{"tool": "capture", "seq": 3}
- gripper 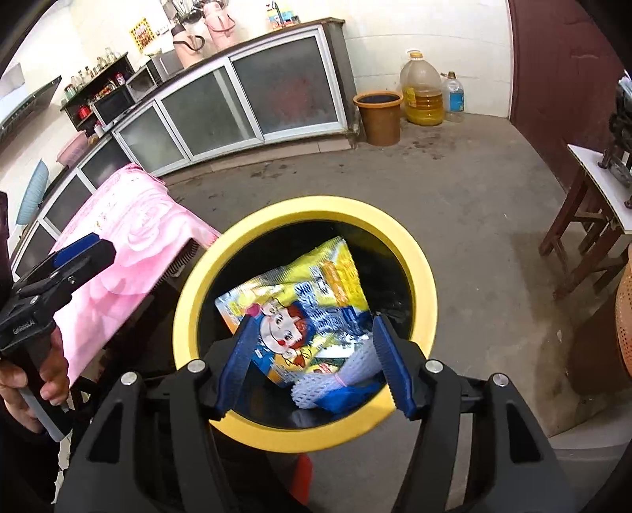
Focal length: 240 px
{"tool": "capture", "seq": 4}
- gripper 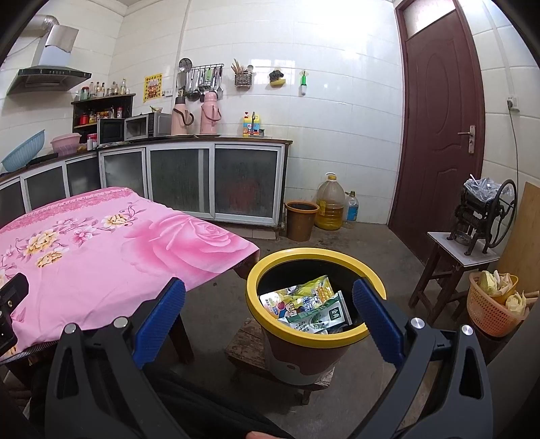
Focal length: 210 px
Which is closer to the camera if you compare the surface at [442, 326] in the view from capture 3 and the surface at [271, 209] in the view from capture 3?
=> surface at [271, 209] in the view from capture 3
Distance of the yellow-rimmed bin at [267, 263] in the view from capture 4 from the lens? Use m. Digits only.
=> 0.441
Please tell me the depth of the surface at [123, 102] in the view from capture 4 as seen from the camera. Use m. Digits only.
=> 1.717
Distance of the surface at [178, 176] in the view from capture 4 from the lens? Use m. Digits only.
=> 1.466
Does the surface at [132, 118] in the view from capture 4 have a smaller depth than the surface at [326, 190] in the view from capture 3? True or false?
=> False
